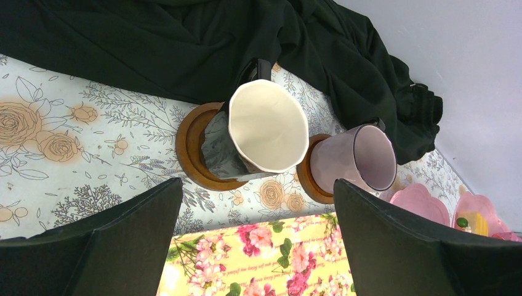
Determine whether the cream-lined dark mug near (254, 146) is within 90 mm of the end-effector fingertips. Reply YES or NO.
NO
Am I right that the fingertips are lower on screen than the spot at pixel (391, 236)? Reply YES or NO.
NO.
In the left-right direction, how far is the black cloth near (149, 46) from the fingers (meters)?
0.119 m to the left, approximately.
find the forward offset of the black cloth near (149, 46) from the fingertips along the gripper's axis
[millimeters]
184 mm forward.
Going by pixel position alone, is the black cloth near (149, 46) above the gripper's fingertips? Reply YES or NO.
YES.
